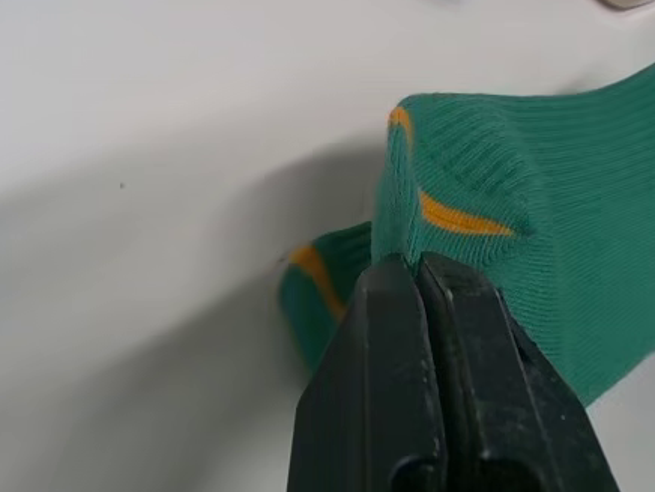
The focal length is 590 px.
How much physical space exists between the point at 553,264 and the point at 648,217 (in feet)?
0.156

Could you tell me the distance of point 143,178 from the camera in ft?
0.500

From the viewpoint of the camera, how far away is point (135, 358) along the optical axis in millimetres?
139

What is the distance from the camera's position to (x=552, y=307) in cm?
13.7

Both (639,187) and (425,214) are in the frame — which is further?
(639,187)

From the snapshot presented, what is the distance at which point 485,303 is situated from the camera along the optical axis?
0.240 ft

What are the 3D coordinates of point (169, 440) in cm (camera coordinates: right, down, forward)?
(-3.5, 4.3, 13.5)

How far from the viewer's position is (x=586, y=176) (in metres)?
0.153

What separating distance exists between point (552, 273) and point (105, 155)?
11.3cm

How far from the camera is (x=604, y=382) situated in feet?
0.480

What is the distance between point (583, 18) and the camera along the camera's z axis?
1.023ft

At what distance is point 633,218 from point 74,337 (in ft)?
0.483

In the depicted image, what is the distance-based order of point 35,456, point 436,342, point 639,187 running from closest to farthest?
point 436,342 < point 35,456 < point 639,187

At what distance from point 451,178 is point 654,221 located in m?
0.078

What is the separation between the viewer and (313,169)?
0.182m

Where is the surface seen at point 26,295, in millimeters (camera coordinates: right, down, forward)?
(-65, 11, 132)

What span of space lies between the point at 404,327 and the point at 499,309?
13mm

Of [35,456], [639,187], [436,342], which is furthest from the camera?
[639,187]

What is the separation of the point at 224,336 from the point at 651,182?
0.418ft

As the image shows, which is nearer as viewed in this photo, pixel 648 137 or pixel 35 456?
pixel 35 456

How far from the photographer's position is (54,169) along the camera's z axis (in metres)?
0.142

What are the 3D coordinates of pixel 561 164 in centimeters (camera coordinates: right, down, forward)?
(6.0, -2.1, 14.9)

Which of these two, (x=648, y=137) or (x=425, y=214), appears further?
(x=648, y=137)
